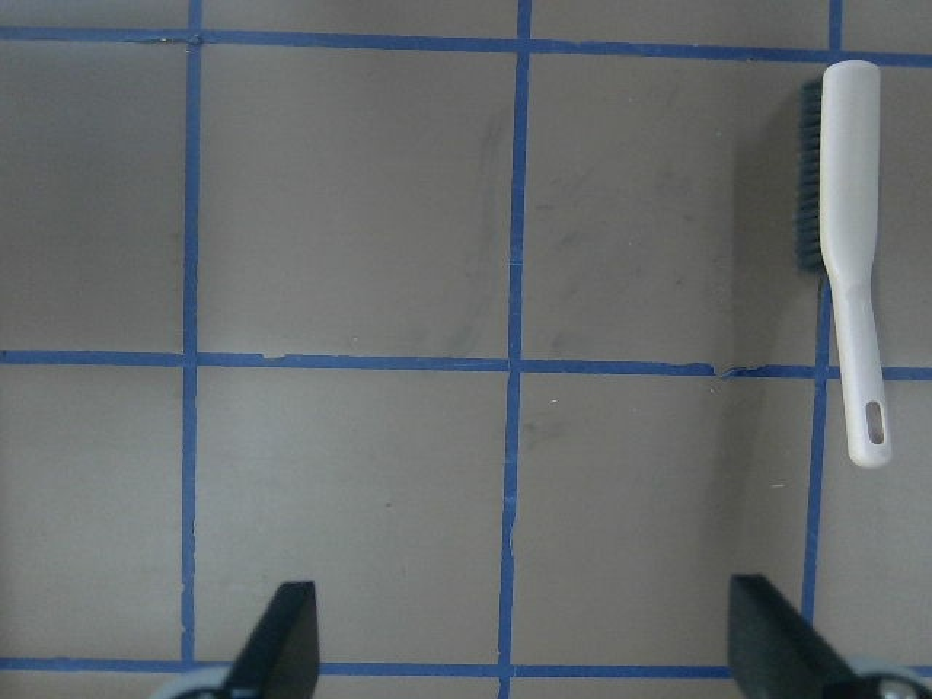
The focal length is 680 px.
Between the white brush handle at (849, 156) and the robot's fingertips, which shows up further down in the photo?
The robot's fingertips.
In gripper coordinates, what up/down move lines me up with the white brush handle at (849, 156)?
Up: 0.158 m.
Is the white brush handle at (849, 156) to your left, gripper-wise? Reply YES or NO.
NO.
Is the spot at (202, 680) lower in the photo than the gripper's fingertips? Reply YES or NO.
YES.
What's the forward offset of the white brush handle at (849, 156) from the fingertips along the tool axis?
~0.315 m.
